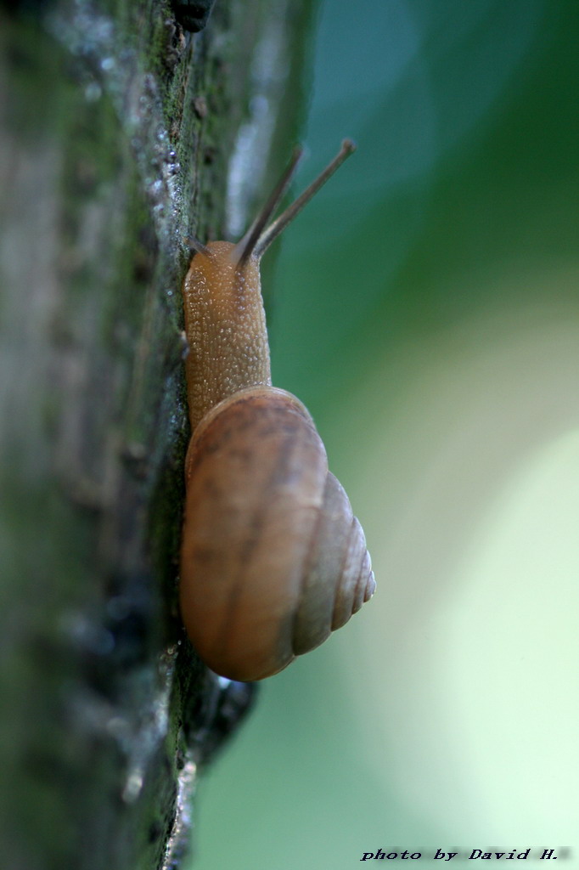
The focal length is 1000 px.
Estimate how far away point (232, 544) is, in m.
0.071
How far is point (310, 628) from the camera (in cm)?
7.5
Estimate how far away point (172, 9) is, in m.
0.070
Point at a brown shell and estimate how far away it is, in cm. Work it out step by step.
Pixel: (264, 539)
Opposite edges: (261, 387), (269, 675)
Span in pixels = √((269 − 261)² + (675 − 387)²) = 288 px
Real span ≈ 2.1 cm
Distance from the camera = focal length × real span ÷ span in pixels = 1000 × 2.1 ÷ 288 = 7.3 cm
